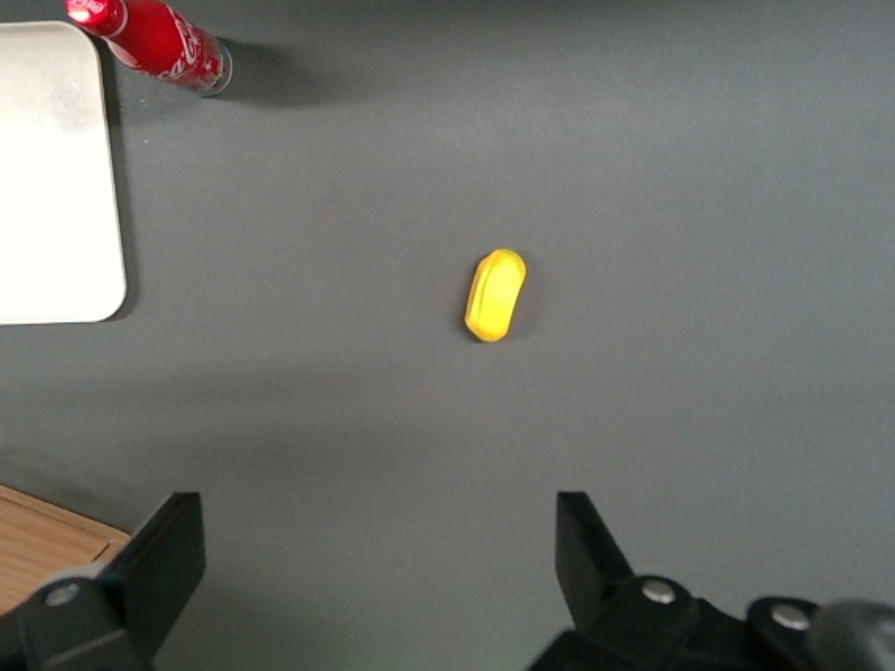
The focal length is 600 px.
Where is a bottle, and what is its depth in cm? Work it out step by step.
Location: (148, 36)
Edges: (132, 67), (164, 3)
Apparent size = sqrt((164 - 132)^2 + (67 - 3)^2) = 72 px
Actual size ≈ 5.0 cm
Distance = focal length * actual size / apparent size = 600 * 5.0 / 72 = 41.7 cm
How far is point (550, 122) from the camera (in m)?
0.536
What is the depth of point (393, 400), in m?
0.579
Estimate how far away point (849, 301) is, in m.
0.562
